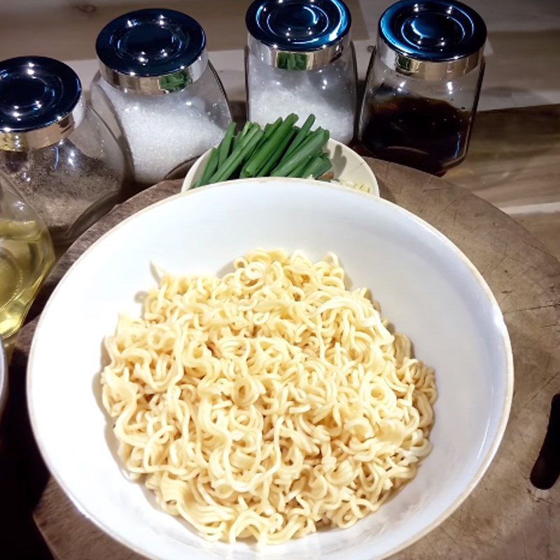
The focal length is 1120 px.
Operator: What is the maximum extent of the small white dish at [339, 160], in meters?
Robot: 0.105 meters
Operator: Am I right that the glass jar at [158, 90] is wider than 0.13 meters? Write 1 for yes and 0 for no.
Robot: 0
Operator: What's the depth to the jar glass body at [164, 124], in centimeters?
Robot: 65.3 centimeters
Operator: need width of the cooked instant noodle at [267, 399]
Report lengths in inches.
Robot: 6.2 inches
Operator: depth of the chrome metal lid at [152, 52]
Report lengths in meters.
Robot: 0.632 meters
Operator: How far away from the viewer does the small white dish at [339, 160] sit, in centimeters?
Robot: 65.2 centimeters
